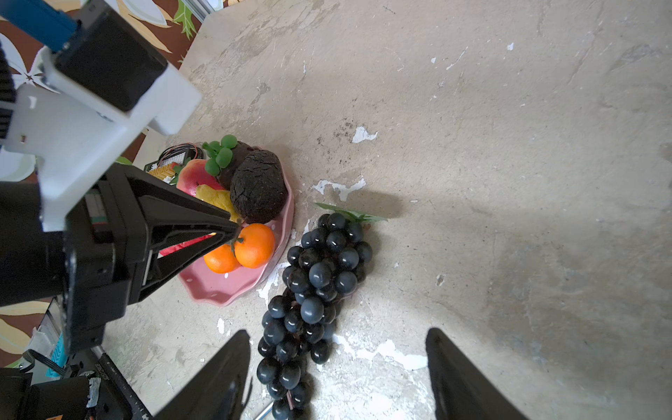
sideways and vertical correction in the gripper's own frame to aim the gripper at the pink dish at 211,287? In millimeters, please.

Left 157 mm, down 127 mm.

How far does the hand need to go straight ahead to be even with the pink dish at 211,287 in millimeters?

161 mm.

